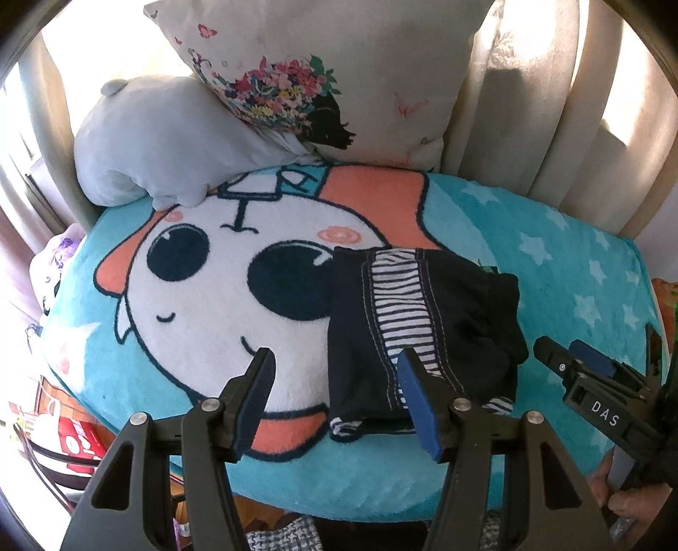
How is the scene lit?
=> Bright daylight from behind the curtains
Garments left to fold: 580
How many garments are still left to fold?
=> 580 garments
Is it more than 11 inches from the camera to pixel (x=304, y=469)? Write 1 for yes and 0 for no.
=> 0
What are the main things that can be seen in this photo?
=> A cartoon-print blanket, a folded dark garment, a patterned pillow, a plush toy, curtains and black grippers are in view.
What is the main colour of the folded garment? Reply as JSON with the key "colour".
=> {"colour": "black"}
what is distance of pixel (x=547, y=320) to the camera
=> ~8.6 inches
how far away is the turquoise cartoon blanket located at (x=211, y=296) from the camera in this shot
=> ~9.5 inches
